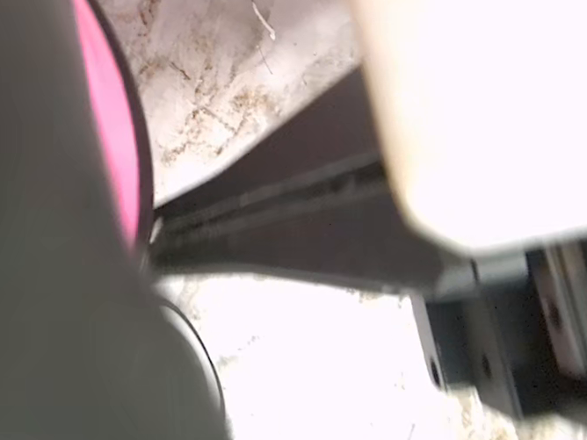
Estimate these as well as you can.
Input: Camera distance of point <335, 196>?
A. 19.3 centimeters
B. 30.9 centimeters
C. 12.0 centimeters
Output: C
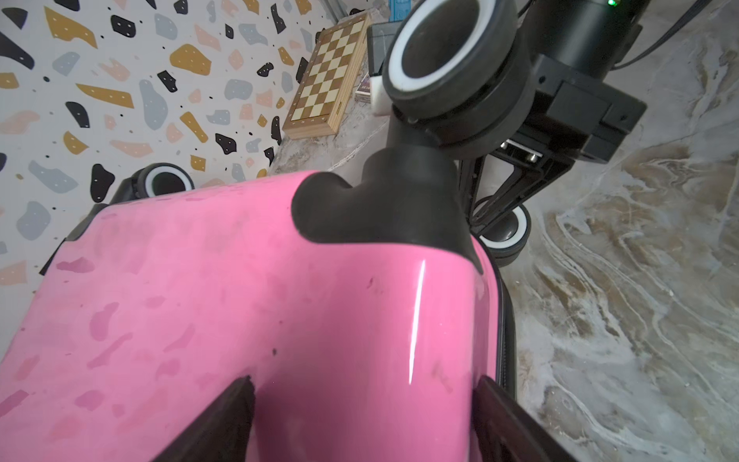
Input: Camera distance of point <309, 85>?
A. 52.7 centimeters
B. 15.9 centimeters
C. 28.9 centimeters
Output: A
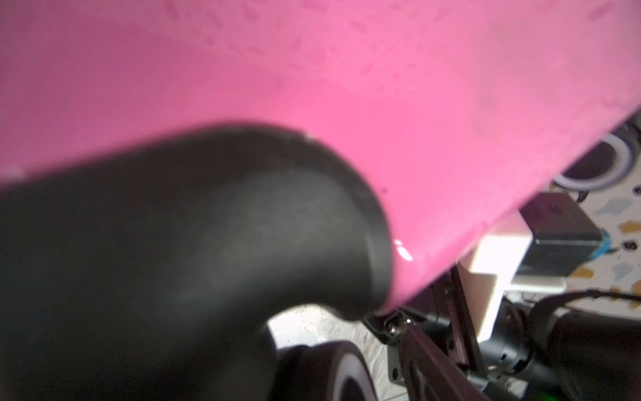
Input: Camera distance of point <522, 251>?
A. 9.7 centimeters
B. 2.3 centimeters
C. 4.8 centimeters
Output: A
